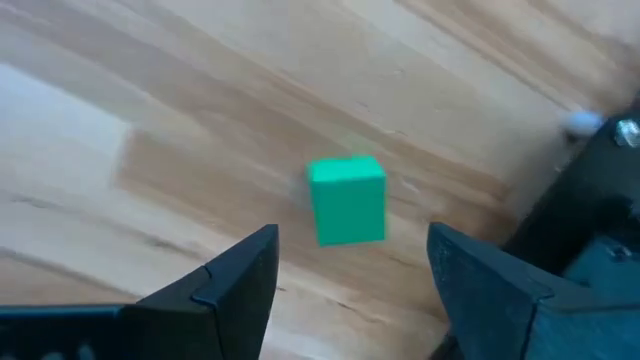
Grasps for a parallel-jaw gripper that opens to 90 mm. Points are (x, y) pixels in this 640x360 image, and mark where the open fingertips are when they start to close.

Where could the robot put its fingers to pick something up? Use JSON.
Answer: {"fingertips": [[288, 198], [396, 187]]}

